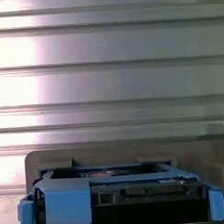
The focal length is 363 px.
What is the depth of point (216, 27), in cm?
36.6
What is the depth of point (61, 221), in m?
0.205
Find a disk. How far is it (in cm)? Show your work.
Location: (120, 199)
Edge pixels: (19, 203), (222, 192)
Span in the image = √((222 - 19)² + (203 - 192)²) = 203 px
Actual span ≈ 11.5 cm
Distance = focal length · actual span / span in the image = 363 · 11.5 / 203 = 20.6 cm
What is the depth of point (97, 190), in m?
0.212
